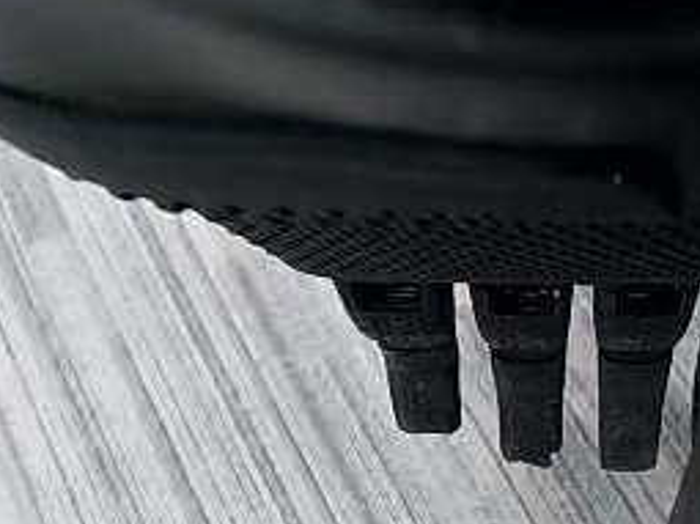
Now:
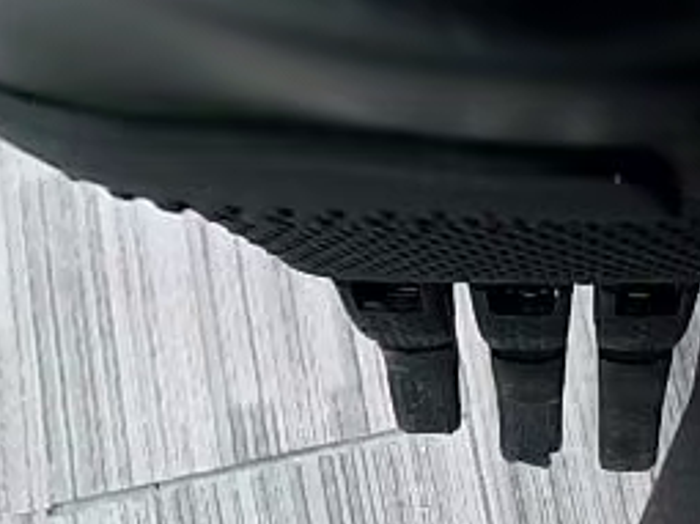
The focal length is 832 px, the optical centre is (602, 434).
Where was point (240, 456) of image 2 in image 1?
out of view
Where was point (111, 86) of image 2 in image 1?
on the gripper
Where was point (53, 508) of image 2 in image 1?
out of view
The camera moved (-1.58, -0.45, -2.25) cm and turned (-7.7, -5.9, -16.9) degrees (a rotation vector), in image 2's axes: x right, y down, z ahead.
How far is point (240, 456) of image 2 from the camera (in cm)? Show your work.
In image 1: out of view, so can't triangulate
Depth by eye ≈ 58.0 cm
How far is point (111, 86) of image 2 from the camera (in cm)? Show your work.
In image 1: it moves with the camera, so can't triangulate
Depth by eye ≈ 5.3 cm
